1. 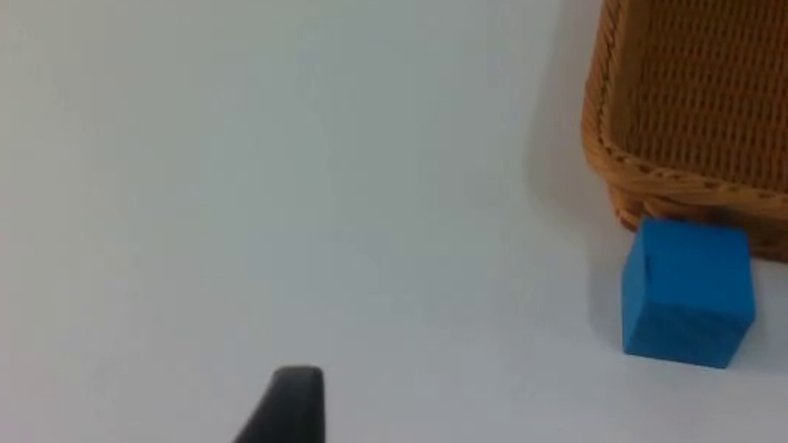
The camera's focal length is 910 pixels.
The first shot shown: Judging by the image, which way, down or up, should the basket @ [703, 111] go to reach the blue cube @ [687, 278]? down
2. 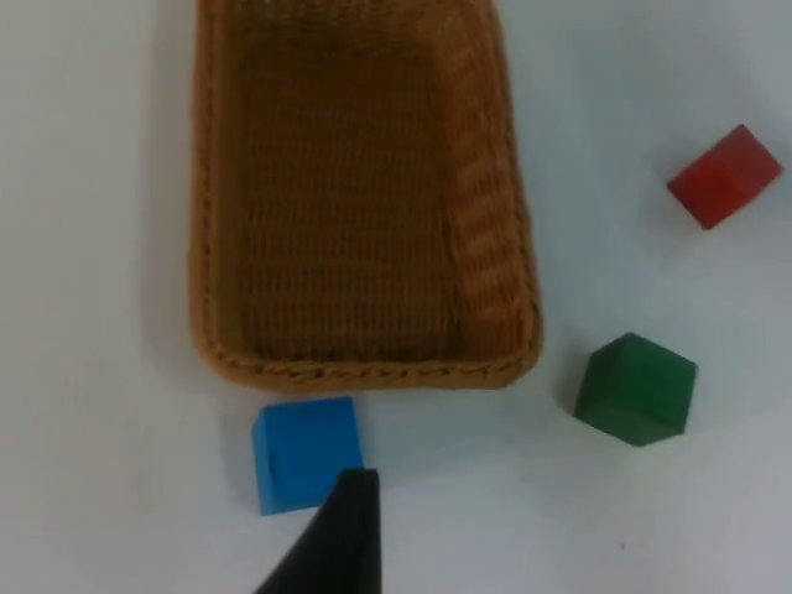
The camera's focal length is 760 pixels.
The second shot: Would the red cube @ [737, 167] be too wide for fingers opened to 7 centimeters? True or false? False.
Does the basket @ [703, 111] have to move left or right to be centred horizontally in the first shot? left
